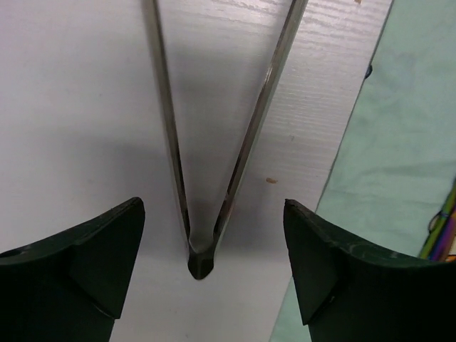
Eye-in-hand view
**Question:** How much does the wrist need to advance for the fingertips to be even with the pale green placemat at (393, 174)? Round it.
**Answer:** 3 centimetres

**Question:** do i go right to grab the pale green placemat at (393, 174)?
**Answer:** Yes

